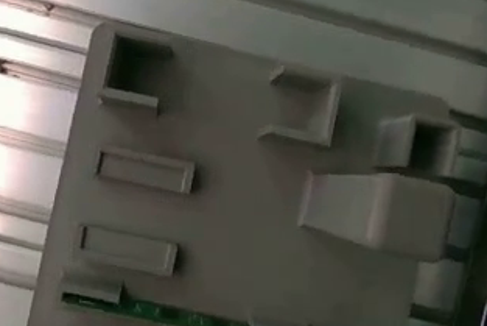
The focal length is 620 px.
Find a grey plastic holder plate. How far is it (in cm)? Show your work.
Pixel: (198, 141)
Opposite edges: (57, 193), (415, 271)
Size in pixels = sqrt((415 - 57)**2 + (271 - 193)**2) = 366 px
Physical size ~ 21.5 cm
Distance = focal length * physical size / size in pixels = 620 * 21.5 / 366 = 36.4 cm
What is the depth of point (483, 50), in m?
0.373
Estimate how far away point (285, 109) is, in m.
0.362
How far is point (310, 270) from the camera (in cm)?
36.1
